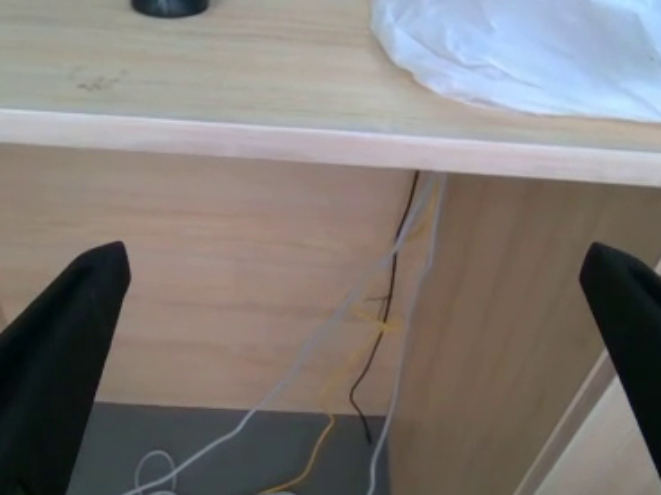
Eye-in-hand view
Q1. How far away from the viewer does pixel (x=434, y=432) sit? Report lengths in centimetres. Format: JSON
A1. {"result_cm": 91.1}

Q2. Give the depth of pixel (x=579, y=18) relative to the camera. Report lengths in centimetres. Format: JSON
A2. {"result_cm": 29.7}

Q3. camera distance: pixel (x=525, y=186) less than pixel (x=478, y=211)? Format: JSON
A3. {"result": true}

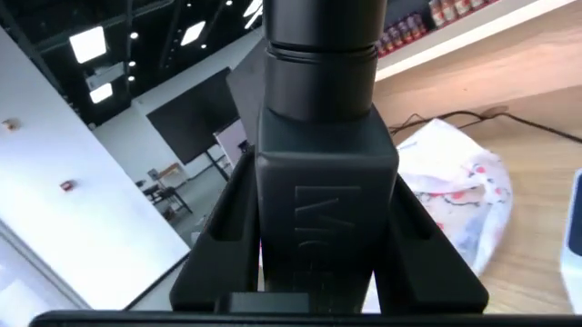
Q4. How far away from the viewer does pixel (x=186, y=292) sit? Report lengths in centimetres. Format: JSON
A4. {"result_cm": 6.5}

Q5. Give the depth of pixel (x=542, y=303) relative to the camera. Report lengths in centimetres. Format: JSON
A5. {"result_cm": 23.4}

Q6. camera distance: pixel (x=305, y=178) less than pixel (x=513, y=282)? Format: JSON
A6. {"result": true}

